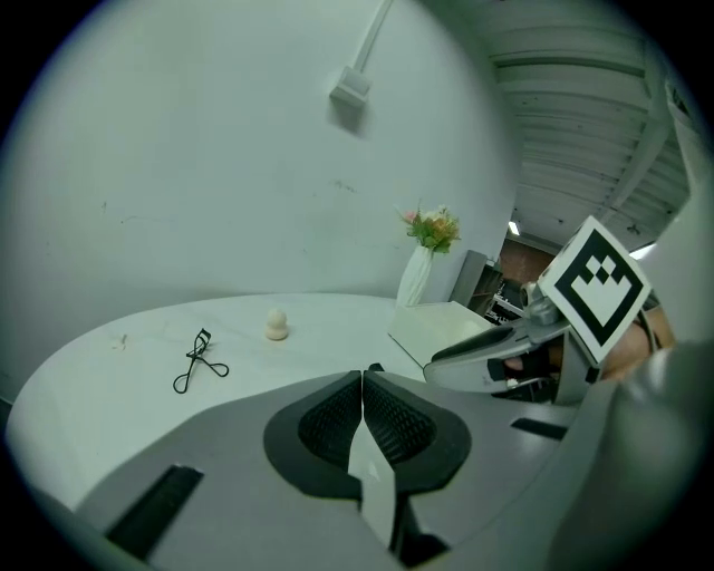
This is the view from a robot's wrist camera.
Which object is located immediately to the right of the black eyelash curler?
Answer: A small beige makeup sponge
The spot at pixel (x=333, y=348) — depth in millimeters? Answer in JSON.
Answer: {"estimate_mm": 302}
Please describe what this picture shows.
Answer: A wide-angle view past a gripper's dark jaws shows a white surface holding several small items, with flowers and a second device bearing a patterned marker to the right.
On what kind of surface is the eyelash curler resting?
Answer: A white tabletop with a rounded edge
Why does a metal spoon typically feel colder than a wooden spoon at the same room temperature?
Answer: Metal conducts heat away from the hand more quickly than wood does.
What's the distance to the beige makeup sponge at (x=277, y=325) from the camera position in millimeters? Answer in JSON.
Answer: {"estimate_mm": 268}
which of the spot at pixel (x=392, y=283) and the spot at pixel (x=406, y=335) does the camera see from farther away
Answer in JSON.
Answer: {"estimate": "spot at pixel (x=392, y=283)"}
